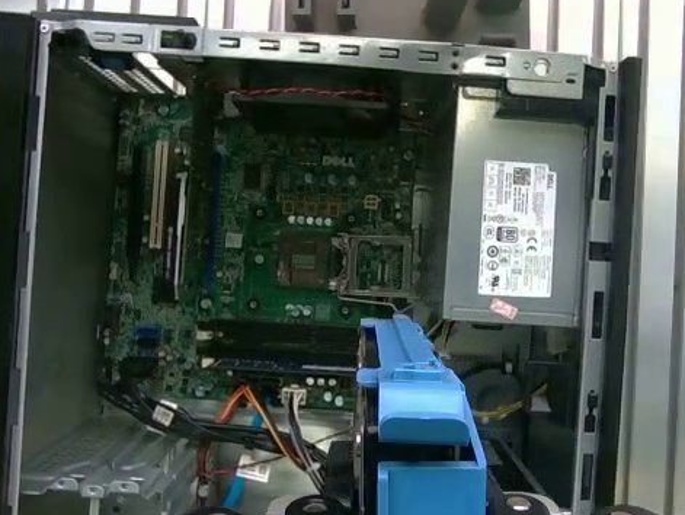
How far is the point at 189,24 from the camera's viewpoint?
13.86 inches

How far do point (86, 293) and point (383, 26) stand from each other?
320 mm

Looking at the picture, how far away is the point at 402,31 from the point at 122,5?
24.0 centimetres

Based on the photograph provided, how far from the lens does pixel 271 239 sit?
47.5 centimetres

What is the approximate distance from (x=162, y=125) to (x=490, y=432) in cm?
36.6

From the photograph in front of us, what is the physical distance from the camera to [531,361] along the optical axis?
1.522 feet

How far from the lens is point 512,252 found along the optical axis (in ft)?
1.082

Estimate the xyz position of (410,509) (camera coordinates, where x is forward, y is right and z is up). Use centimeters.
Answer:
(11.3, 1.3, -4.9)

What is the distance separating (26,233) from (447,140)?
0.817ft

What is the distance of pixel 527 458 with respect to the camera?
44.9 centimetres

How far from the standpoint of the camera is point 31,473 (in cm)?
35.3

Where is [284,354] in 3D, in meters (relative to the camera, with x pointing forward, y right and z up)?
(0.465, -0.046, -0.077)

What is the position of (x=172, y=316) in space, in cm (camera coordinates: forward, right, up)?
(47.7, -13.8, -4.8)

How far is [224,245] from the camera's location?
476 mm

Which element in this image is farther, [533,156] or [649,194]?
[649,194]

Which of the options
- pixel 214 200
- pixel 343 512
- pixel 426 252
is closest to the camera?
pixel 343 512

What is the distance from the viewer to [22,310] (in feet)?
1.069

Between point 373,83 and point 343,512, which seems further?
point 373,83

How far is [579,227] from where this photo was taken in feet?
1.076

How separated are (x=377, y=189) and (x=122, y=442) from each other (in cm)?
26.9

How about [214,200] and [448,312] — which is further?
[214,200]

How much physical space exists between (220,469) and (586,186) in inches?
12.69

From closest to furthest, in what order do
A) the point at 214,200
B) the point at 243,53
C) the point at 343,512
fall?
the point at 343,512 → the point at 243,53 → the point at 214,200
